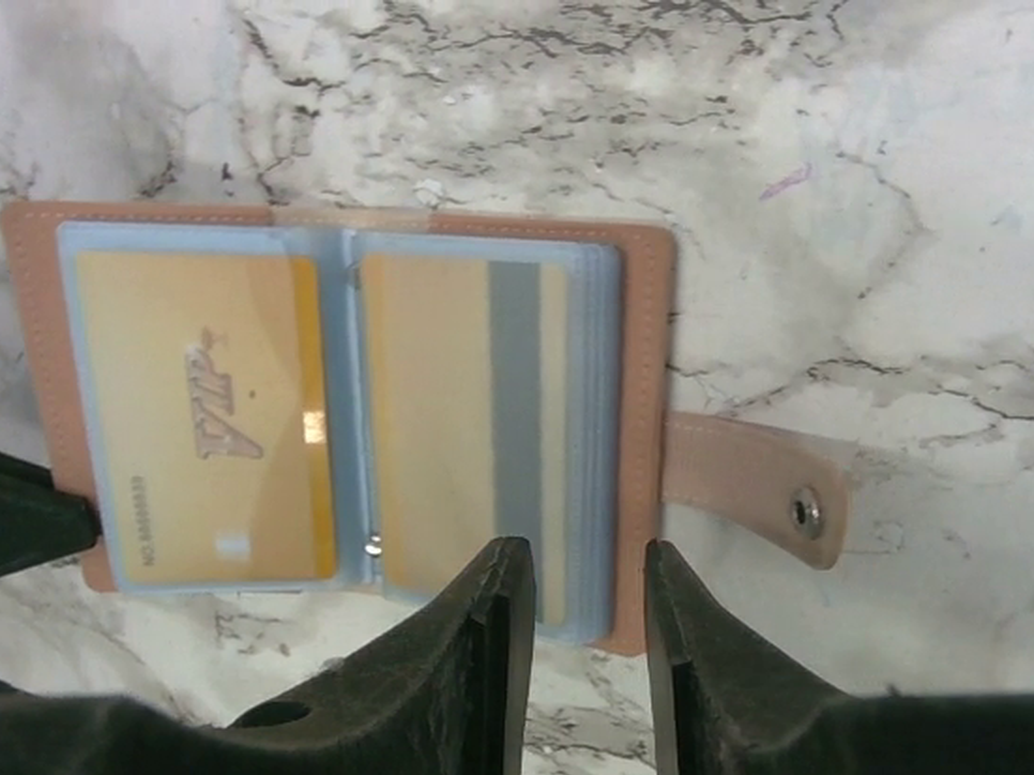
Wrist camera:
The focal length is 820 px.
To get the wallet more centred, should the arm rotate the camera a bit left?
yes
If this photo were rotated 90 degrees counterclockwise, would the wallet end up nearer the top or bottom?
bottom
